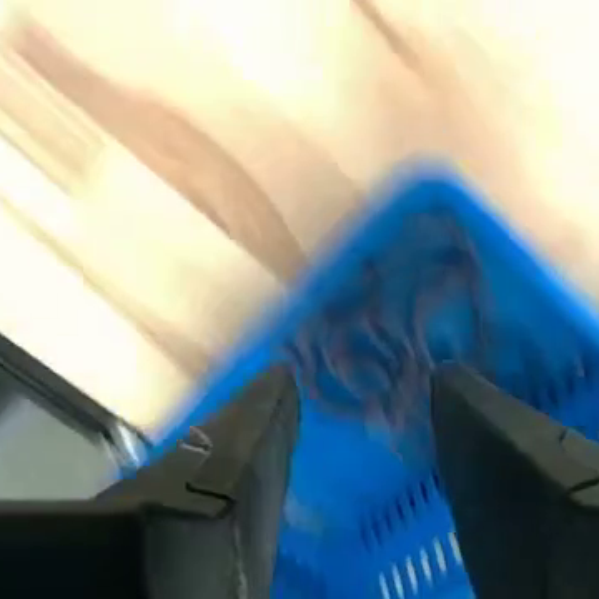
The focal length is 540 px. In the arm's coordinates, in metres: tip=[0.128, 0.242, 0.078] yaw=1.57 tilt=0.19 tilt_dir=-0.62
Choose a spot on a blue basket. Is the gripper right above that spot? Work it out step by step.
Blue basket: pixel (431, 292)
Going straight down, the gripper lands at: (379, 226)
Offset right in the image ≈ 0.019 m
Offset up in the image ≈ -0.019 m
Image right, in the arm's axes = (cos(yaw), sin(yaw)) = (cos(1.57), sin(1.57)) = (0.001, 1.000)
Image up, in the arm's axes = (-sin(yaw), cos(yaw)) = (-1.000, 0.001)
Move = offset right × image right + offset up × image up = 0.019 × (0.001, 1.000) + (-0.019) × (-1.000, 0.001) = (0.019, 0.019) m
New position = tip + move = (0.128, 0.242) + (0.019, 0.019) = (0.147, 0.261) m
Length of the move = √(0.019² + 0.019²) = 0.027 m
Lined up (within 0.02 m)? 0.027 ≥ 0.02, so no
